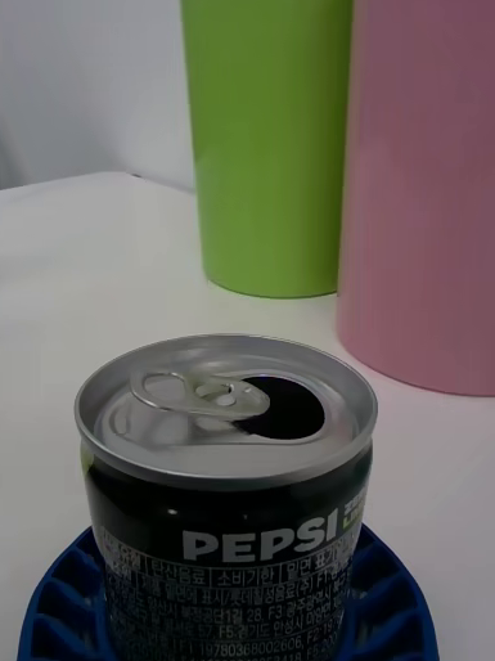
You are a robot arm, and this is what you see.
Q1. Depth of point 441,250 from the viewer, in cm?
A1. Around 26.3 cm.

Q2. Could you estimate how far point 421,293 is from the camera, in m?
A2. It's 0.279 m away.

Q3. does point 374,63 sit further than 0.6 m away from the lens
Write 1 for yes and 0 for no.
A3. 0

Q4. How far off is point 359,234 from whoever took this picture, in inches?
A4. Looks like 11.8 in.

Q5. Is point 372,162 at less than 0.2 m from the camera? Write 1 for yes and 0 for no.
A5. 0

